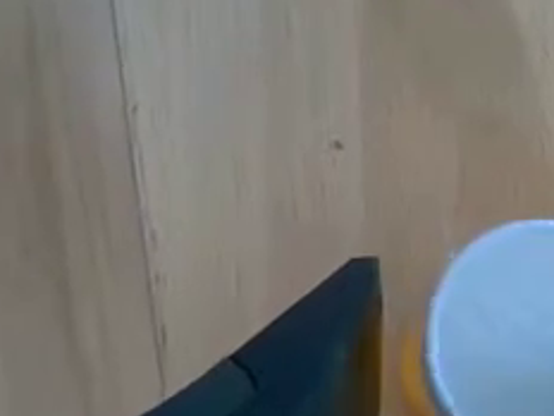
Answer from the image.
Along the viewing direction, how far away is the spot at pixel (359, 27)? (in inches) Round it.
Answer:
~6 inches.
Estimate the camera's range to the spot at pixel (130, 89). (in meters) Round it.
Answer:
~0.15 meters.
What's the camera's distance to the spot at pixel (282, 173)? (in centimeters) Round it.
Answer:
~15 centimeters.
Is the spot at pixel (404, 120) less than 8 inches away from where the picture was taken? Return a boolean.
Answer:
True
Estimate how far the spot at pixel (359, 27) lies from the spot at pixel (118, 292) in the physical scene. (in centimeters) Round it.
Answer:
~17 centimeters.
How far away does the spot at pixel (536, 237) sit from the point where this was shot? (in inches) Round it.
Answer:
~3 inches.
